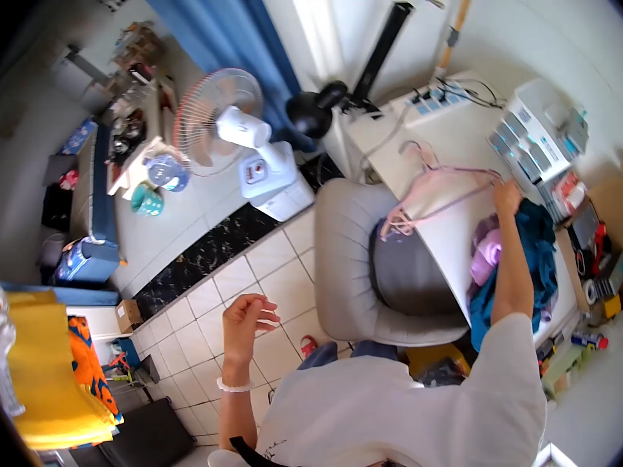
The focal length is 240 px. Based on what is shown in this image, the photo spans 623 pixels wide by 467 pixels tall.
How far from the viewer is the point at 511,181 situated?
408 mm

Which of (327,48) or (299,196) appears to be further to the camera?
(299,196)

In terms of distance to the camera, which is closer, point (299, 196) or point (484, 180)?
point (484, 180)

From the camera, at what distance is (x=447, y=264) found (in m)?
0.520

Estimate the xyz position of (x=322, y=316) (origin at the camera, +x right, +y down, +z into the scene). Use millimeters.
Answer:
(26, 195, 540)

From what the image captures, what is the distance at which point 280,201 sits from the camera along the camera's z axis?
3.870ft

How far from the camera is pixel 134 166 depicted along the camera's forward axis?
4.503 ft

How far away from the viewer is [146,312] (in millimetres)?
1623

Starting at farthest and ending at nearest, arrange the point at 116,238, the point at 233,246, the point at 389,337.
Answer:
the point at 116,238
the point at 233,246
the point at 389,337

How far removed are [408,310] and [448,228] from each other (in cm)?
40.7

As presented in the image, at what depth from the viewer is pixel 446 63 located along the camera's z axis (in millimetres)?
574

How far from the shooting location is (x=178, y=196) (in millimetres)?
1620

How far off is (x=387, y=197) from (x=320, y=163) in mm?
692

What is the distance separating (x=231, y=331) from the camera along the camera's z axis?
33.5cm

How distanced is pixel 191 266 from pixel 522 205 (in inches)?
71.99

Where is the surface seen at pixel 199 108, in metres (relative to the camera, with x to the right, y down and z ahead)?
(-0.351, -0.383, 0.604)

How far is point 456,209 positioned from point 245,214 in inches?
50.24

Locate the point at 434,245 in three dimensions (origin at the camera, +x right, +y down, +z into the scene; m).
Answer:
(0.302, 0.029, 0.532)

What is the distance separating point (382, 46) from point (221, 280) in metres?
1.506

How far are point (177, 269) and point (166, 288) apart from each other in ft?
0.666

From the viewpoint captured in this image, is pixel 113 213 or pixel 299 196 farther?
pixel 113 213

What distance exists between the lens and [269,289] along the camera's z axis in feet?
4.625

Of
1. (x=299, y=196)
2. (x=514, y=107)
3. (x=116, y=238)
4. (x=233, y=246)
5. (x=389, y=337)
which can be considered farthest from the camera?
(x=116, y=238)
